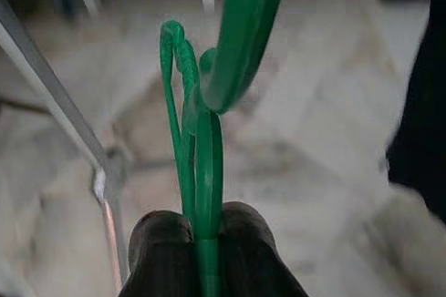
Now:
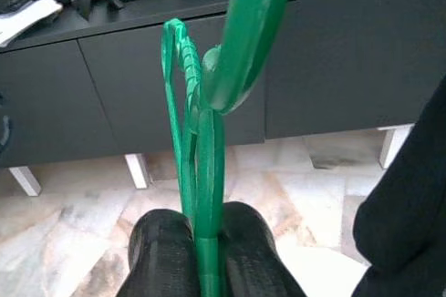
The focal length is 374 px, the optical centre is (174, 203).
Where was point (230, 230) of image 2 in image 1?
on the gripper
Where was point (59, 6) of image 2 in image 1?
out of view
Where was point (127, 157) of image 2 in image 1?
out of view
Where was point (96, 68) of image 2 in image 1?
out of view
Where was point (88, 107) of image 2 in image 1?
out of view
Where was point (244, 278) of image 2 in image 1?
on the gripper
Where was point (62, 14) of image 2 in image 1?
out of view
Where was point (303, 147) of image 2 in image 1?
out of view
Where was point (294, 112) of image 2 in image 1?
out of view
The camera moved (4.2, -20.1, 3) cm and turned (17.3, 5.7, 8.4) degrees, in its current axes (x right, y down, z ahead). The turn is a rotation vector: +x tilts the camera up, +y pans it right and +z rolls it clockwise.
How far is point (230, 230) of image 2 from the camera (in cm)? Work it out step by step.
Same point in image 1: it moves with the camera, so can't triangulate
Depth by eye ≈ 7.9 cm
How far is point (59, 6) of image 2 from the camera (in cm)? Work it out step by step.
Same point in image 1: out of view, so can't triangulate
Depth by eye ≈ 81.0 cm
